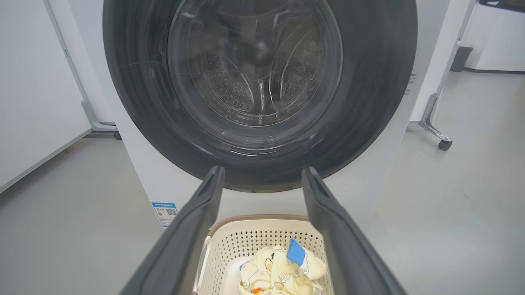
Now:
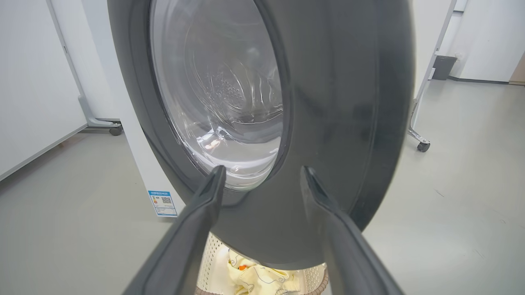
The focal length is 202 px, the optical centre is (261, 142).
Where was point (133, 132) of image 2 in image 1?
[132, 141]
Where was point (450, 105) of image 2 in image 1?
[468, 98]
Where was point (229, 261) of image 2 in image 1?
[241, 283]
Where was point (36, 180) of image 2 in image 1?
[40, 189]
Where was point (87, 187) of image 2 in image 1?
[91, 196]
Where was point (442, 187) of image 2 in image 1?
[469, 189]
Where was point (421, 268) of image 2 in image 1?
[453, 284]
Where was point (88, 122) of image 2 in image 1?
[93, 126]
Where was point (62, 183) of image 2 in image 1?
[66, 191]
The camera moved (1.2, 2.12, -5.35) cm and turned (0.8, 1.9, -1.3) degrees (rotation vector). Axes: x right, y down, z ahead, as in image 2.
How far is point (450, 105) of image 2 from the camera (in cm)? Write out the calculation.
Match in image 1: (468, 98)
Lens distortion: too large to triangulate
Depth by eye ≈ 170.1 cm
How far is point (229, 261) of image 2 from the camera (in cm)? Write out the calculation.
Match in image 1: (241, 283)
Lens distortion: small
Without the rotation = (241, 283) rotated by (-0.8, -1.9, 1.3) degrees = (231, 287)
Parallax in y = 287 − 261 = 26 px
Pixels from centre = 287 − 142 = 145 px
Depth = (focal length × move down − pixels from centre × move ahead) ÷ parallax = (202 × 2.12 − 145 × (-5.35)) ÷ 26 = (428.24 − (-775.75)) ÷ 26 = 1203.99 ÷ 26 = 46.3 cm
